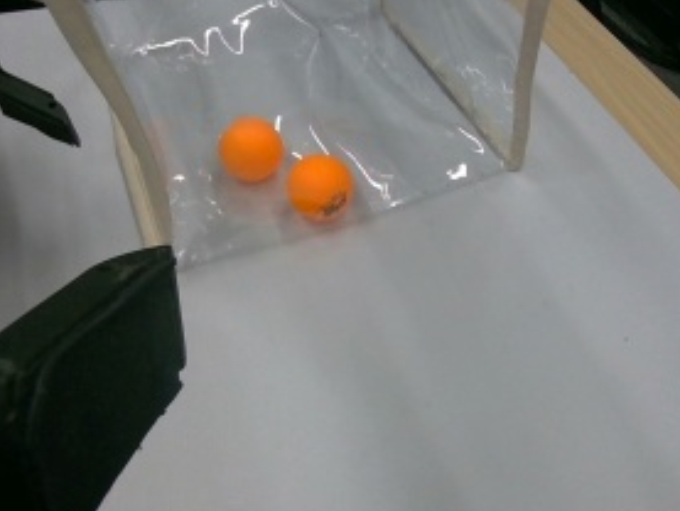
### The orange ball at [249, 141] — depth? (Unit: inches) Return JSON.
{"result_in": 13}

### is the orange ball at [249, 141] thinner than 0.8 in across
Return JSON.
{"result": false}

